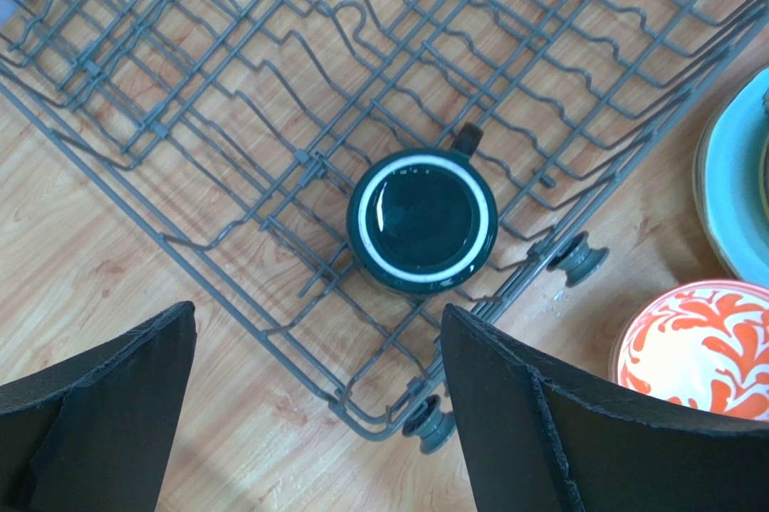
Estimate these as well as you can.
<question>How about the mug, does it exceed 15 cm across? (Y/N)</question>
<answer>N.</answer>
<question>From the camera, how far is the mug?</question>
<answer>25.2 cm.</answer>
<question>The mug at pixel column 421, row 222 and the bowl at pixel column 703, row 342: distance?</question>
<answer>21.0 cm.</answer>
